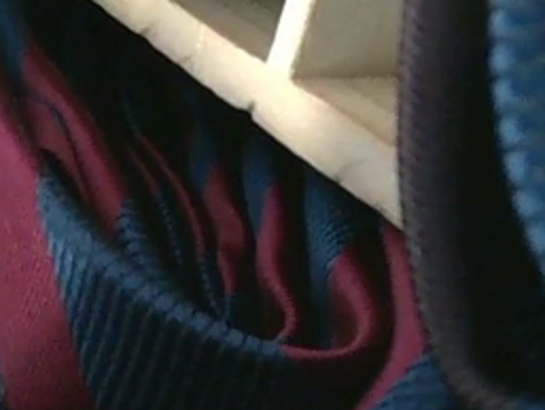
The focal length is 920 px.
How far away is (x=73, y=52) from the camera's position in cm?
11.3

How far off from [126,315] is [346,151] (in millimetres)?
25

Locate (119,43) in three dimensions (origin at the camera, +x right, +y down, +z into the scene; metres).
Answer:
(-0.020, -0.021, 0.116)

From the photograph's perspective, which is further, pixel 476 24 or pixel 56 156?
pixel 56 156

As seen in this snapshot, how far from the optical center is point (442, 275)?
62 millimetres

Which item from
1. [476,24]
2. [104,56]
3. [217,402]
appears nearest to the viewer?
[476,24]

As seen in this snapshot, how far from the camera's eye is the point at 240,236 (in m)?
0.100

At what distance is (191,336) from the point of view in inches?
3.18

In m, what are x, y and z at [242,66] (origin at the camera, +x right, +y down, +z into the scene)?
(-0.003, -0.014, 0.095)

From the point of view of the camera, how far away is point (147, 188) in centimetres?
10.0

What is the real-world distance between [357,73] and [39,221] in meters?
0.035

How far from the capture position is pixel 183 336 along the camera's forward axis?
0.081 m

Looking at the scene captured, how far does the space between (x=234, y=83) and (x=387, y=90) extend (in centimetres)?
1.6

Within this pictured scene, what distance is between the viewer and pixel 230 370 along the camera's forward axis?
0.082 meters

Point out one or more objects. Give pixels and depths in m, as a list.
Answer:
- coil (181, 362): 0.081 m

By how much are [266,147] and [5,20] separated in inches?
1.44

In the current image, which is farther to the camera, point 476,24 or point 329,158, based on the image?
point 329,158

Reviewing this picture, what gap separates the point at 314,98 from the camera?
0.088 m
